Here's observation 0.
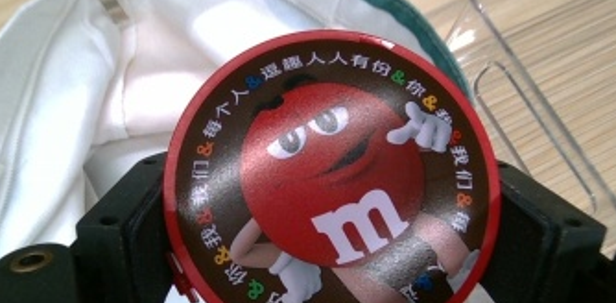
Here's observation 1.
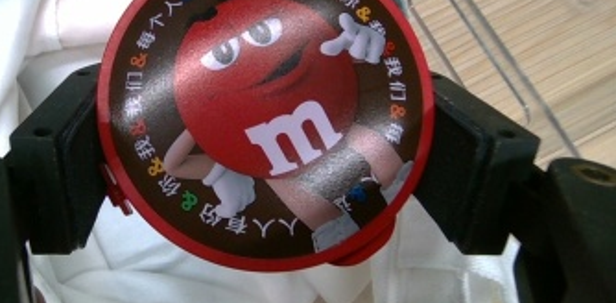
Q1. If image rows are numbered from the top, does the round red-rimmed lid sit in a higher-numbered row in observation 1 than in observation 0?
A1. No

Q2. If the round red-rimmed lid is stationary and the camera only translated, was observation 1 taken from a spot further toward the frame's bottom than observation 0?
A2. Yes

